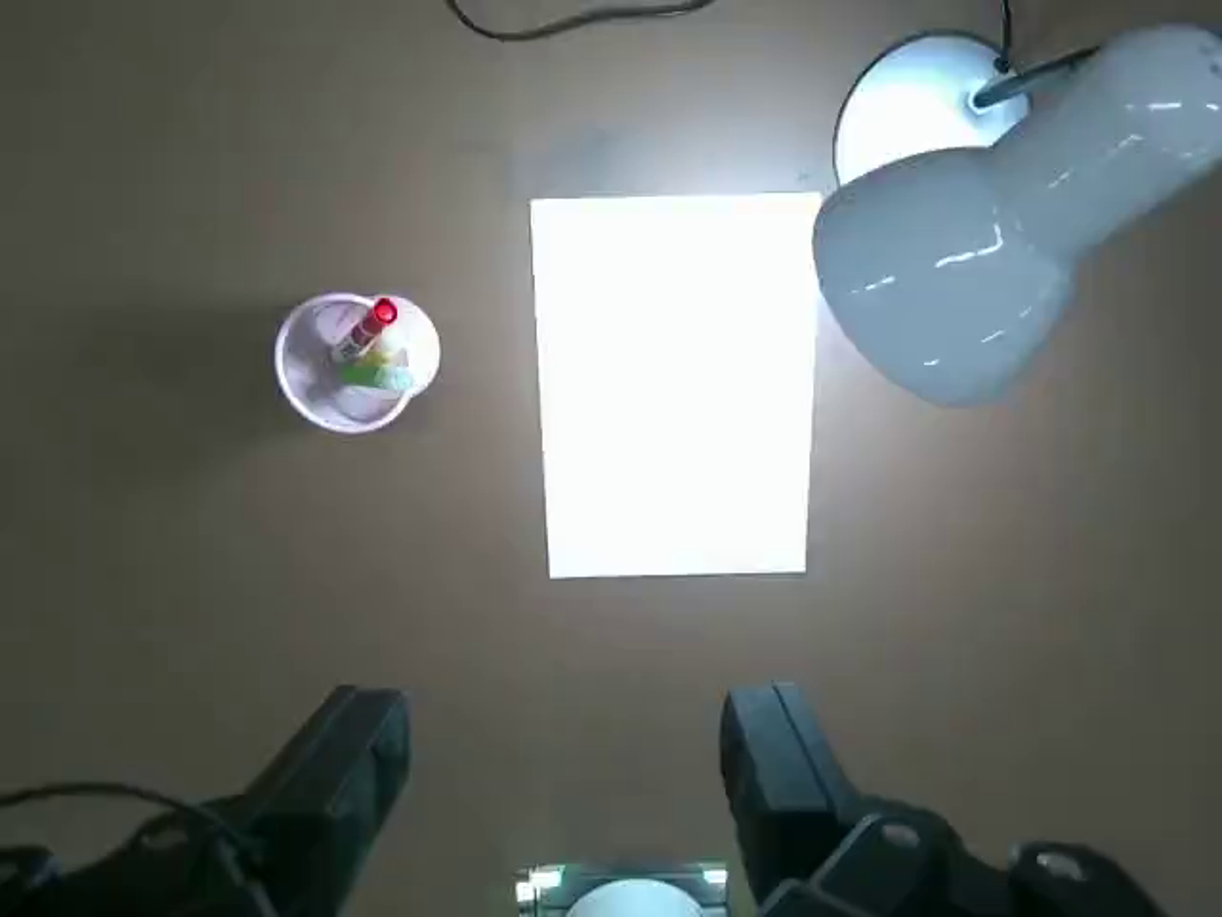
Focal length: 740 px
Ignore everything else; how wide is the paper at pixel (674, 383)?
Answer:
8.4 in
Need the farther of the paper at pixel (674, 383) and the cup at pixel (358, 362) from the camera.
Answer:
The paper
